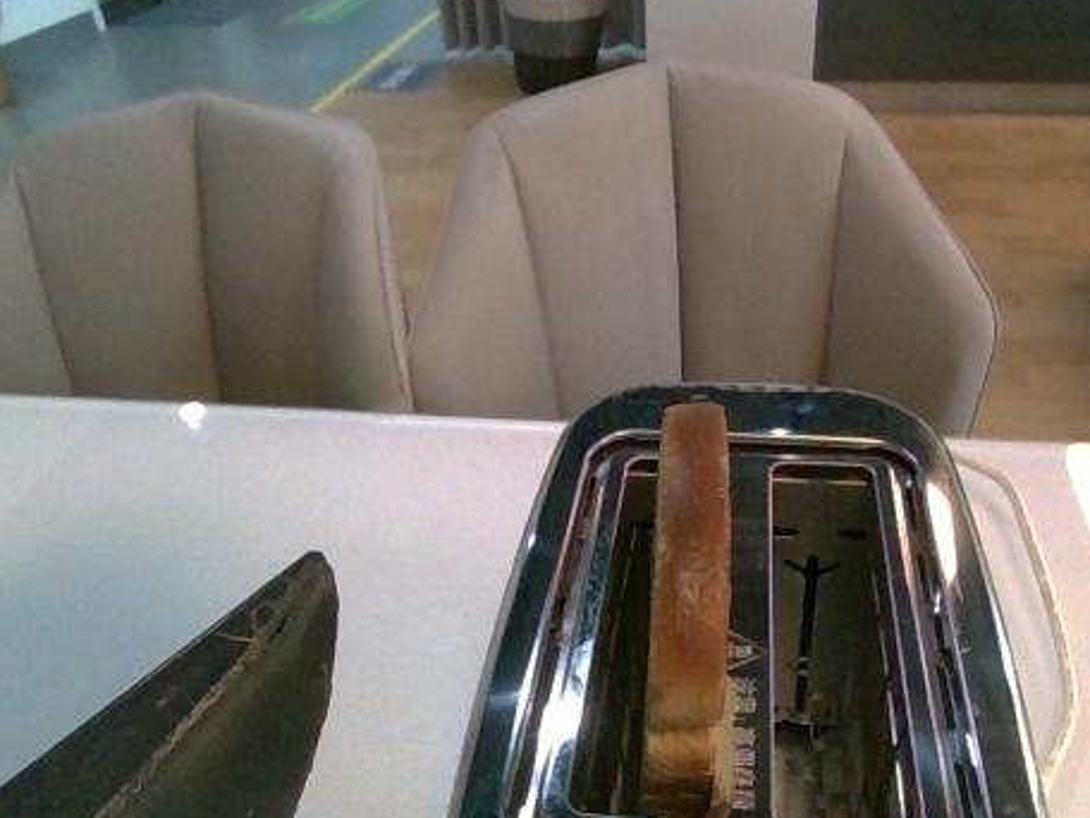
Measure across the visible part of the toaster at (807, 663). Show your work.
True size ~ 15.5 cm
Opposite edges: (488, 663), (1012, 663)
Apparent size = 1012 - 488 = 524 px
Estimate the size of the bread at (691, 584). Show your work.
True size ~ 11.5 cm
Opposite edges: (679, 816), (701, 403)
Apparent size = sqrt((701 - 679)**2 + (816 - 403)**2) = 414 px
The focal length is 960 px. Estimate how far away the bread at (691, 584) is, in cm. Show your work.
Depth = focal length * true size / apparent size = 960 * 11.5 / 414 = 26.7 cm
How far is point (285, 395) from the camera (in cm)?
85.0
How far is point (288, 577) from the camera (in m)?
0.092
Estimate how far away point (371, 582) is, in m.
0.582
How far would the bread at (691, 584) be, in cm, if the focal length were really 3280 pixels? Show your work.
Depth = focal length * true size / apparent size = 3280 * 11.5 / 414 = 91.1 cm
